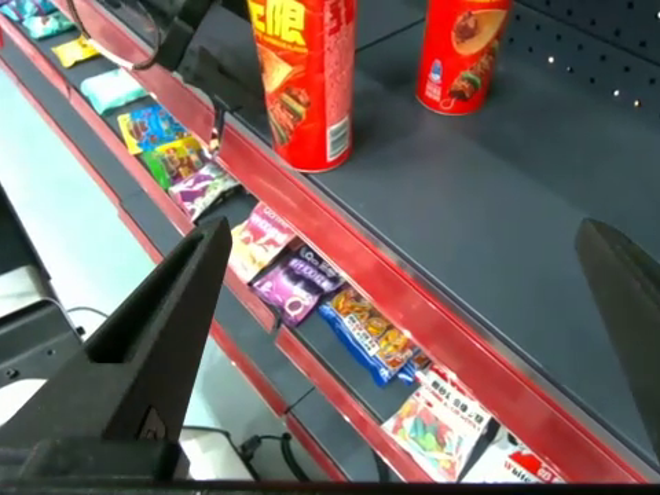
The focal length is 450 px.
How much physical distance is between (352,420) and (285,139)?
0.486 m

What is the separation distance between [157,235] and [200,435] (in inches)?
26.60

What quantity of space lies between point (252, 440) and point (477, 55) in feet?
3.161

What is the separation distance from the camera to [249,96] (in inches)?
17.21

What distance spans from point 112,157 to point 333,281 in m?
1.151

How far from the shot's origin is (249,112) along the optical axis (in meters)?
0.424

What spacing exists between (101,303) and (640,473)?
142.8 centimetres

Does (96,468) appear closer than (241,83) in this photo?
Yes

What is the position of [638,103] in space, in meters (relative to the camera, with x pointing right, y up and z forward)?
(0.296, 0.138, 0.411)

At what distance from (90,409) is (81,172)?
6.018 feet

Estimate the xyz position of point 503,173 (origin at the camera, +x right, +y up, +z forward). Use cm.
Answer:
(14.7, 6.2, 37.2)

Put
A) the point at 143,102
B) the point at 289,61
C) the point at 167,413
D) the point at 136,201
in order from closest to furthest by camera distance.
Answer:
1. the point at 167,413
2. the point at 289,61
3. the point at 143,102
4. the point at 136,201

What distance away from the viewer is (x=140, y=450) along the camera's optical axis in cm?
6.6

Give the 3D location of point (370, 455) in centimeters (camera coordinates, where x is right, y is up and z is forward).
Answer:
(9.0, -45.3, 98.0)

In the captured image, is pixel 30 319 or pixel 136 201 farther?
pixel 136 201

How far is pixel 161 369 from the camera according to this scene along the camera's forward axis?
86 millimetres

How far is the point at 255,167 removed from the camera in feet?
1.313

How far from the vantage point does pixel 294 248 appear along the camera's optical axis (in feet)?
2.708

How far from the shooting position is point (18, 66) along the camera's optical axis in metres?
1.894

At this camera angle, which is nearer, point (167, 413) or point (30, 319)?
point (167, 413)

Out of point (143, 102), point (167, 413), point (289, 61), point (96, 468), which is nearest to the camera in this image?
point (96, 468)

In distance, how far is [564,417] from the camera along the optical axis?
0.837 feet

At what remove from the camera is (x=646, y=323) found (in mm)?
88
